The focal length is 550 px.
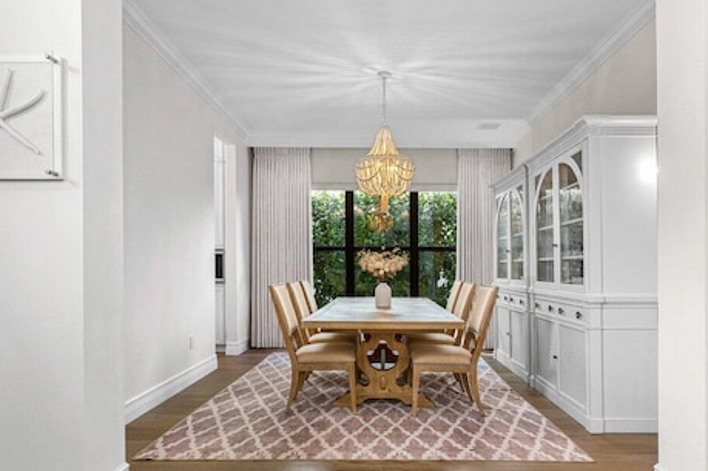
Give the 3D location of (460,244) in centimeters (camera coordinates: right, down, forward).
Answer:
(141, 13, 711)

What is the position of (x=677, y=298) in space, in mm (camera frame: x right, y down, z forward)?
(1297, 252, 2083)

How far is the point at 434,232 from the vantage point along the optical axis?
7.33 meters

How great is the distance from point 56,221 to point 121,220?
336 mm

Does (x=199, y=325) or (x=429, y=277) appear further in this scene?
(x=429, y=277)

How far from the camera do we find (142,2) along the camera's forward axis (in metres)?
3.67

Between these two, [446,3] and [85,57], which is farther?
[446,3]

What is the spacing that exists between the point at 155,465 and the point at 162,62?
9.72ft

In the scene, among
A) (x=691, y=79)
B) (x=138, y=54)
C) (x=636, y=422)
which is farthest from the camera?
(x=138, y=54)

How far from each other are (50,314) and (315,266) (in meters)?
5.27

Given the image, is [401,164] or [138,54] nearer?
[138,54]

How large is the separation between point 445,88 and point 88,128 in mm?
3592

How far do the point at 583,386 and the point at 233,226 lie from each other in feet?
14.9

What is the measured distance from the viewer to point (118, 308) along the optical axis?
7.88 feet

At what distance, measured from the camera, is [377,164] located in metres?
4.85

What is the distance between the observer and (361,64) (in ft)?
15.0

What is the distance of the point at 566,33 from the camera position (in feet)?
12.9

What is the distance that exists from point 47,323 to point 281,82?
11.3 feet

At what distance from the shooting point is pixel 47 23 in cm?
221

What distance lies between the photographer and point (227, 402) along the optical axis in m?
4.09

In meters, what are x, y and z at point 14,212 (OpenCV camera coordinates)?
(-1.27, -0.08, 2.17)

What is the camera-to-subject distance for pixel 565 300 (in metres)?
3.70

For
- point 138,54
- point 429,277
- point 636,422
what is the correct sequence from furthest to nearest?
point 429,277 > point 138,54 > point 636,422
